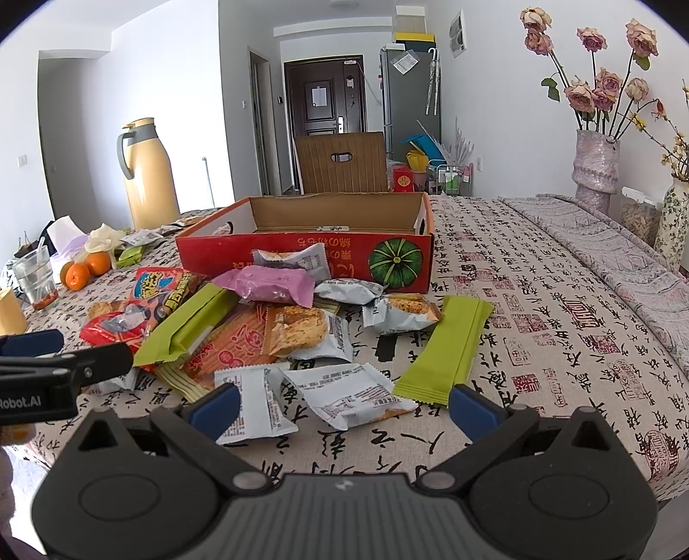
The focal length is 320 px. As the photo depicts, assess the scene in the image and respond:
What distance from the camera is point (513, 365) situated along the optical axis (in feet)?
0.794

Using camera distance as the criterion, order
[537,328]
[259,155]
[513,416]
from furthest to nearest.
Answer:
[259,155] > [537,328] > [513,416]

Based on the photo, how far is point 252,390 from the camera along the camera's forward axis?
216 millimetres

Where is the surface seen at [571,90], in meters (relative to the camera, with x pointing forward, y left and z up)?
(0.408, -0.460, 0.449)

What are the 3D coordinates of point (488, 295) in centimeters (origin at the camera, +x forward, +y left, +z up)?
(34.2, -16.4, 1.8)

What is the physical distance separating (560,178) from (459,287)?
0.952 m

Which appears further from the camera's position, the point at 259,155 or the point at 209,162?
the point at 259,155

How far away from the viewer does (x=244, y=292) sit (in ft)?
0.931

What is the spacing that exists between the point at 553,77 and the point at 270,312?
1.274 meters

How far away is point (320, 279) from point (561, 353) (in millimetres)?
262

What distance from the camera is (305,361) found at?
267mm

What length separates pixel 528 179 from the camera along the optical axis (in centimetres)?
115.6

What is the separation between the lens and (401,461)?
0.181m

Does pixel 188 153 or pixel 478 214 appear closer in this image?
pixel 478 214

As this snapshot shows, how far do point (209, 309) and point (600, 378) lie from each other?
0.359m

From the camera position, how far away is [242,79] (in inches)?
100.94

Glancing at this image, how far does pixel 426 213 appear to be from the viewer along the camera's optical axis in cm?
40.3

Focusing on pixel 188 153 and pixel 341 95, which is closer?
pixel 188 153

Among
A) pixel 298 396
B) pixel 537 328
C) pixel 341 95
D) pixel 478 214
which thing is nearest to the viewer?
pixel 298 396

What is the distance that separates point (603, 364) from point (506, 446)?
264mm

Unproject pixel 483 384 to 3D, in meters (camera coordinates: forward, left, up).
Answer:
(0.228, -0.107, -0.057)

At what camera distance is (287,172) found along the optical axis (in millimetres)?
4295

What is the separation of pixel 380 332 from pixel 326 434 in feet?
0.375
